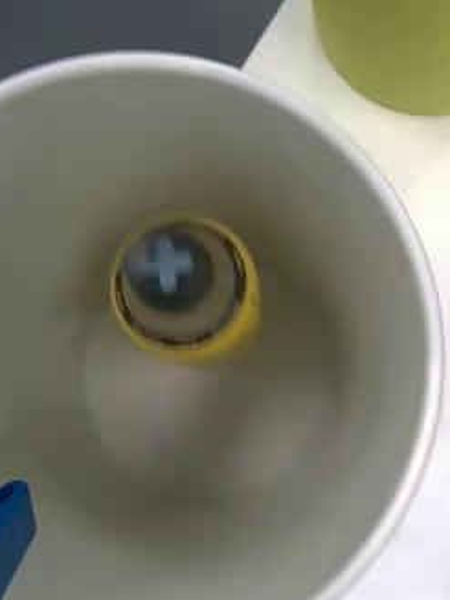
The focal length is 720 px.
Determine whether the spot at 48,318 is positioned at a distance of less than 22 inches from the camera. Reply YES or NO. YES
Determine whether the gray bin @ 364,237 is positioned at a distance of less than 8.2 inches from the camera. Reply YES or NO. NO
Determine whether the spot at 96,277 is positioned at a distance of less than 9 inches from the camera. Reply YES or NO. NO
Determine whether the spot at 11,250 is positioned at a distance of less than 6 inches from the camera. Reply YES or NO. NO
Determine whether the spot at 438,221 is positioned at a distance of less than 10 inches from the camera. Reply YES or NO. NO
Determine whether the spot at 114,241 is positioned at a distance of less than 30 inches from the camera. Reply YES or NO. YES
